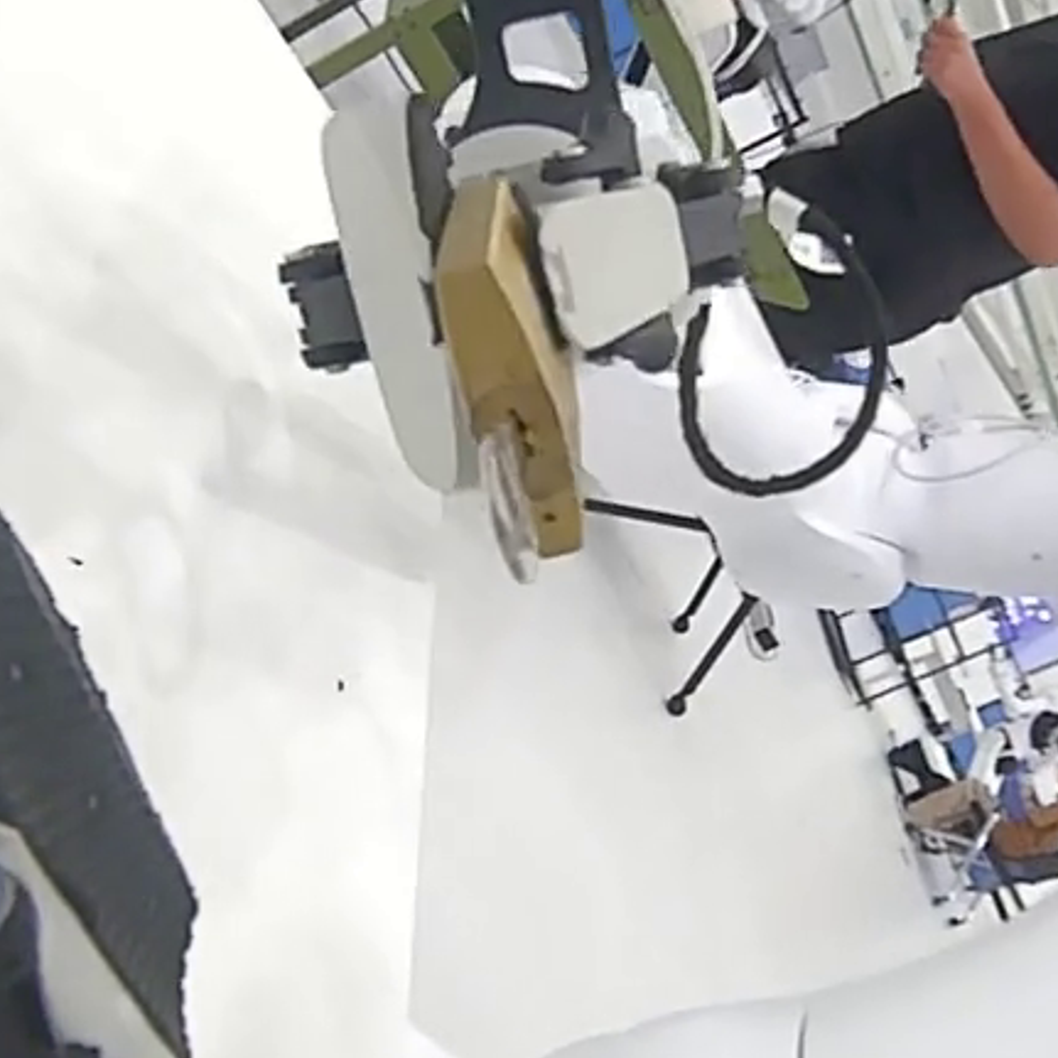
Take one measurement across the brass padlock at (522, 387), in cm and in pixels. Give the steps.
Real size ≈ 5.1 cm
Endpoints: (468, 193), (568, 553)
Size in the image = √((568 − 468)² + (553 − 193)²) = 374 px
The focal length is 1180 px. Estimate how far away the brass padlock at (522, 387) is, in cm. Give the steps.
Depth = focal length × real size / size in the image = 1180 × 5.1 / 374 = 16.1 cm
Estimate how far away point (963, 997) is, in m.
0.435
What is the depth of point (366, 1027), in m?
0.347
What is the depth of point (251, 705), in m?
0.359
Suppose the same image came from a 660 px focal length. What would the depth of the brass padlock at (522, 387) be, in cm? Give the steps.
Depth = focal length × real size / size in the image = 660 × 5.1 / 374 = 9.0 cm
